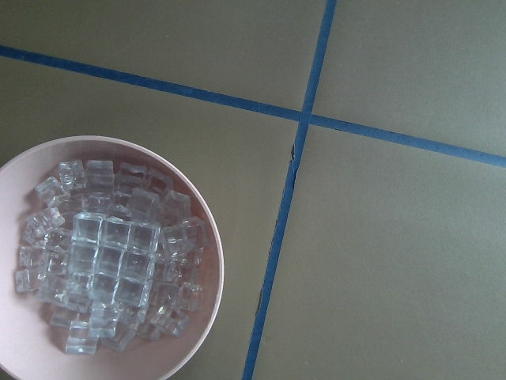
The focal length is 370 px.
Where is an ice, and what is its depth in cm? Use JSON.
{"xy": [71, 170], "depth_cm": 31.5}
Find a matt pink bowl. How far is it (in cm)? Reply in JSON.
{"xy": [32, 355], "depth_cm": 30.2}
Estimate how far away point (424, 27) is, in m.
0.369
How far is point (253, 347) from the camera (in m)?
0.376
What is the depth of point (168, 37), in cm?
36.7
